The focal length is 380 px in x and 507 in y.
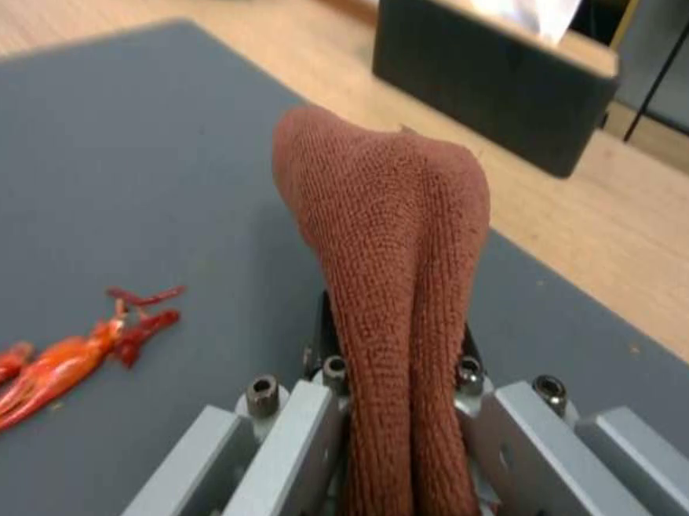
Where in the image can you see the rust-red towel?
(388, 244)

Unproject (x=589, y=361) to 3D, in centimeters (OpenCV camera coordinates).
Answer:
(15.9, 5.1, 24.4)

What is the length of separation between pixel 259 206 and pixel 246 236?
0.092ft

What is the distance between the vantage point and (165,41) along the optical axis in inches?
16.92

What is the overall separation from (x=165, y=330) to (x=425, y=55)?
0.320 metres

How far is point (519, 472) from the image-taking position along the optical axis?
7.2 centimetres

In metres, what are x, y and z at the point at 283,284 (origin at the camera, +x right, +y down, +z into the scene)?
(-0.038, 0.012, 0.241)

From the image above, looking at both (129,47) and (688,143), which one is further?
(688,143)

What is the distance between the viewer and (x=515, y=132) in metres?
0.379

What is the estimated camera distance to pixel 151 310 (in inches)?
8.44

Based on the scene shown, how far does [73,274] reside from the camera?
0.723ft

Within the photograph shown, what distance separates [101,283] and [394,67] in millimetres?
325

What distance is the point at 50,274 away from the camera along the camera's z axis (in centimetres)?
21.8

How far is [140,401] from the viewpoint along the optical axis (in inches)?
7.13

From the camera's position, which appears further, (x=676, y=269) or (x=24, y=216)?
(x=676, y=269)

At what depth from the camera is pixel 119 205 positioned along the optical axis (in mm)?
262

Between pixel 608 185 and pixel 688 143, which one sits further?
pixel 688 143

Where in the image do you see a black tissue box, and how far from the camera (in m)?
[488, 85], 0.375 m

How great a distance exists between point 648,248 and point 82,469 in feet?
1.411
